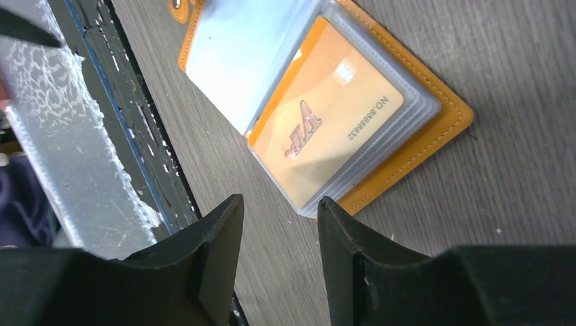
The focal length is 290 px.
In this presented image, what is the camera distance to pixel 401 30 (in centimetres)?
12.3

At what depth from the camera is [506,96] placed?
0.109 metres

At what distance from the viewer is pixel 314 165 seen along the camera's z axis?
15.2cm

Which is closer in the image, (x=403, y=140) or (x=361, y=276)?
(x=361, y=276)

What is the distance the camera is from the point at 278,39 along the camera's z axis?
0.504ft

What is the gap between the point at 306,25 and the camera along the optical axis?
0.142 m

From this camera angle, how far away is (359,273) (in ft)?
0.219

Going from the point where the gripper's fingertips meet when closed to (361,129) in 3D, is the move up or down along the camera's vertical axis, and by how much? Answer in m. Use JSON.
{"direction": "up", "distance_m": 0.034}

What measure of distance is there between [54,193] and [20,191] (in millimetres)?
372

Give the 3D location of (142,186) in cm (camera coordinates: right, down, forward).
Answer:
(-15.6, 2.2, 32.2)

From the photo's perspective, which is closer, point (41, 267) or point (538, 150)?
point (41, 267)

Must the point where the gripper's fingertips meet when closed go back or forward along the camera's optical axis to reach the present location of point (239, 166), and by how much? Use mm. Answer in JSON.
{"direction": "forward", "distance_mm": 68}

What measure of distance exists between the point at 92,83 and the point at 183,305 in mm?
332

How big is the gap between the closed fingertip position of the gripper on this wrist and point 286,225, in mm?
63

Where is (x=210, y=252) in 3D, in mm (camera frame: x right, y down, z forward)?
(-21, 24, 83)

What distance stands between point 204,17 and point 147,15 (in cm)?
7.4

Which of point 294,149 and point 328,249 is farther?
point 294,149

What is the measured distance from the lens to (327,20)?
0.126 metres

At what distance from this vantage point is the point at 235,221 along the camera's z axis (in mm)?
124

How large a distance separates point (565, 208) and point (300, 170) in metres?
0.110

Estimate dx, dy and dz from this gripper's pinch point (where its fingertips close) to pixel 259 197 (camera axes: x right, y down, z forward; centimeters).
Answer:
(-1.5, 0.4, 6.6)

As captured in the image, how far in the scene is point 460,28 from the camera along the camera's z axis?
110mm

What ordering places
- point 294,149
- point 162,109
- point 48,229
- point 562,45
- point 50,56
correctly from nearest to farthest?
point 562,45
point 294,149
point 162,109
point 50,56
point 48,229

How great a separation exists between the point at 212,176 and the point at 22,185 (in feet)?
2.979

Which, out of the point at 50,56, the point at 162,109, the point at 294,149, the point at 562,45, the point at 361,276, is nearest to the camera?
the point at 361,276

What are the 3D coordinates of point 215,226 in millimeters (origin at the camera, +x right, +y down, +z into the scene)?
(-23, 20, 99)

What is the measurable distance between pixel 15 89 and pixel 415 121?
25.97 inches
